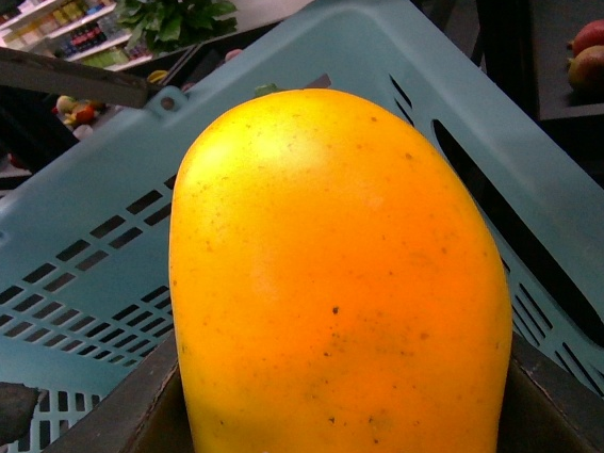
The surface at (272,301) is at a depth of 6.1 cm.
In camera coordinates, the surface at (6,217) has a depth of 24.1 cm.
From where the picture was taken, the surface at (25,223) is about 24.5 cm away.
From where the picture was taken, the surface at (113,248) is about 27.6 cm away.
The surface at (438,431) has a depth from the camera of 6.3 cm.
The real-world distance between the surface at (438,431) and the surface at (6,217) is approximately 26.2 cm.
